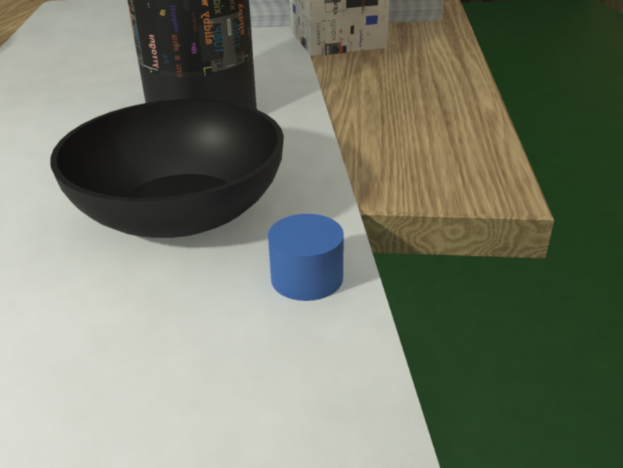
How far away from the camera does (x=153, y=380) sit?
0.786 ft

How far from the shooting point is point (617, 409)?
1.260m

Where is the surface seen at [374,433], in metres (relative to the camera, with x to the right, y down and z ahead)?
(0.022, 0.068, 0.218)

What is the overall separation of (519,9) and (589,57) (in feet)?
2.773

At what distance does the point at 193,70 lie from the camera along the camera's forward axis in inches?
15.46

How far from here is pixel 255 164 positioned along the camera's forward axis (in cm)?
34.9

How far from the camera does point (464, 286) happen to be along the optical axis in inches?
62.56

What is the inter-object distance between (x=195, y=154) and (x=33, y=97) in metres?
0.187

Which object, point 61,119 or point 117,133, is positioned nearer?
point 117,133

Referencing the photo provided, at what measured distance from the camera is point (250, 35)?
16.30 inches

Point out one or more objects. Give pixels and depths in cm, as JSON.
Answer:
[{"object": "cylinder", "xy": [306, 257], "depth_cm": 26.3}]

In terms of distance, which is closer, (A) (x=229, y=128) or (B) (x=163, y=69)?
(A) (x=229, y=128)

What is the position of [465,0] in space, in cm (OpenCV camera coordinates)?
(92.3, -139.9, 381.6)

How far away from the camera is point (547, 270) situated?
1.638 meters

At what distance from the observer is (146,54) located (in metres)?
0.397

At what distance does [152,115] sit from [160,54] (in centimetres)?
4.9

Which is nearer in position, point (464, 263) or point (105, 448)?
point (105, 448)

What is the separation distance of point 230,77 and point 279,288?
180 mm
